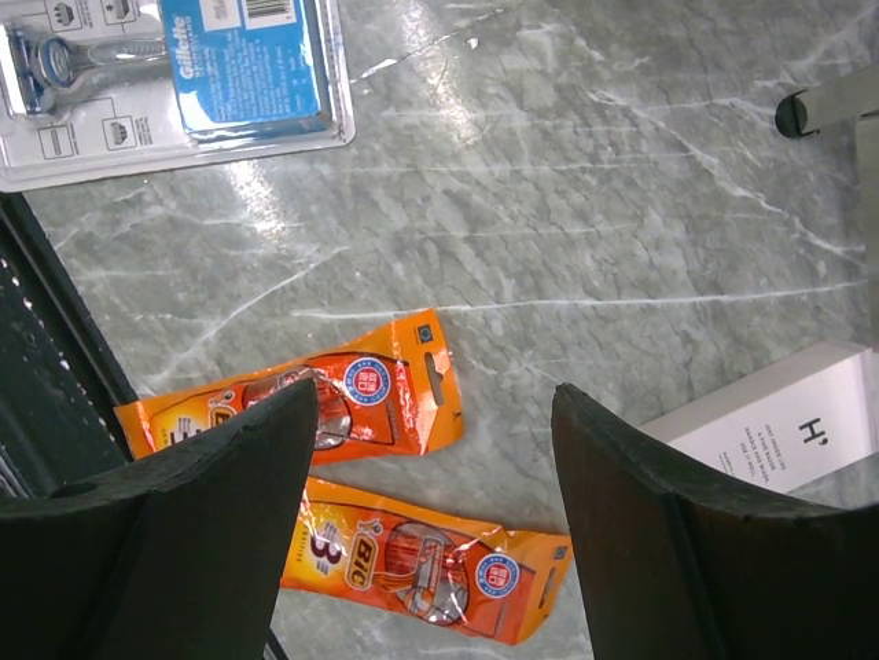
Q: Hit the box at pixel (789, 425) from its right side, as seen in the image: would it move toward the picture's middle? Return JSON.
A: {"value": "yes"}
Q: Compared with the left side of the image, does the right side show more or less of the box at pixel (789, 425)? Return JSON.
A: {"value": "more"}
